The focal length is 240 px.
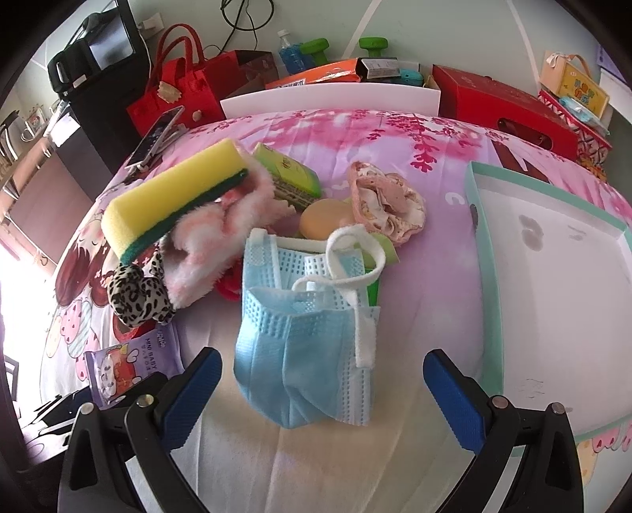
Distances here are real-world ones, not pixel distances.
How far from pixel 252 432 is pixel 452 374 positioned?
11.5cm

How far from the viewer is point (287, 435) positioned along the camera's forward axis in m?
0.119

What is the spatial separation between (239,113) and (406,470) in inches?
21.97

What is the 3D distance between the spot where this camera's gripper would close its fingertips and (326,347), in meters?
0.037

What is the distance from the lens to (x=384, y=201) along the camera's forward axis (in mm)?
156

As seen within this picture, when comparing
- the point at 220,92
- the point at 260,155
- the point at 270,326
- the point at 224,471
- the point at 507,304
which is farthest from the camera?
the point at 220,92

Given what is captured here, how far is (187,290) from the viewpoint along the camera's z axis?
0.383 ft

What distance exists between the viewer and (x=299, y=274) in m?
0.104

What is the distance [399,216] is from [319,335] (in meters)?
0.116

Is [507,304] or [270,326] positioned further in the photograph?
[507,304]

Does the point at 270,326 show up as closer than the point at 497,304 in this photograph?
Yes

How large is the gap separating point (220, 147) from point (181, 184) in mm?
35

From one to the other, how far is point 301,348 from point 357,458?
0.267 feet

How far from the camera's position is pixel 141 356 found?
0.437ft

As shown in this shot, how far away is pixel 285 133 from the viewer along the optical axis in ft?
0.939

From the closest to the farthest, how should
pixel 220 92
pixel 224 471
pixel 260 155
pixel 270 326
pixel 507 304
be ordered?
pixel 270 326
pixel 224 471
pixel 507 304
pixel 260 155
pixel 220 92

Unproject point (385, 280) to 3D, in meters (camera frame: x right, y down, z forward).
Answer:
(0.044, 0.001, 0.161)

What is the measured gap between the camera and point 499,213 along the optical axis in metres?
0.176

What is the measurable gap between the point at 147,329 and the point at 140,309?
0.140 feet

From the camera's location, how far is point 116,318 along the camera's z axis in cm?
16.4

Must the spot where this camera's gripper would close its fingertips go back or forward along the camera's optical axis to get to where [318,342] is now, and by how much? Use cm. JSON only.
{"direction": "back", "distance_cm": 3.7}

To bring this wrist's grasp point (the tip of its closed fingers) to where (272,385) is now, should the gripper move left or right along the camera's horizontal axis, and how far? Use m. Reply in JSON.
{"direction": "left", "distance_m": 0.022}

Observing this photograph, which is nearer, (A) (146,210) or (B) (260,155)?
(A) (146,210)

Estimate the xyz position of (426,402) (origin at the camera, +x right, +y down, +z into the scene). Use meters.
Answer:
(0.061, 0.072, 0.118)

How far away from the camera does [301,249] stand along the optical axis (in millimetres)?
115

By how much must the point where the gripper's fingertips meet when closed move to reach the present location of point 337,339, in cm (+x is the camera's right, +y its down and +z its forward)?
(0.6, -1.2, -3.5)

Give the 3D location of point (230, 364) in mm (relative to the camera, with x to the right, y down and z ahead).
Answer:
(-59, 56, 145)
